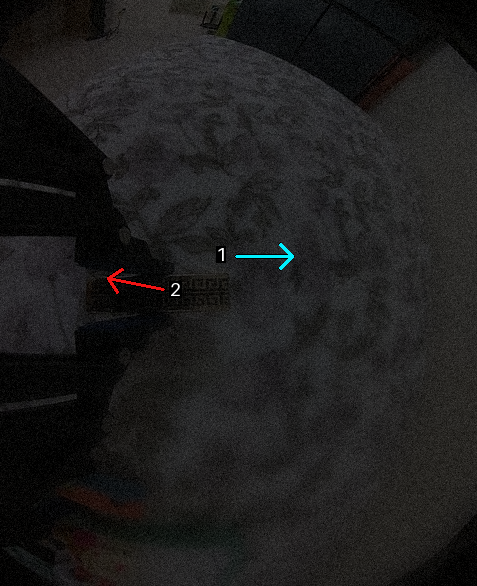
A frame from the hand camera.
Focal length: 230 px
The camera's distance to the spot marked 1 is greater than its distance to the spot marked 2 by 3.5 inches.
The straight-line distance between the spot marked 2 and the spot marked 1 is 6.2 inches.
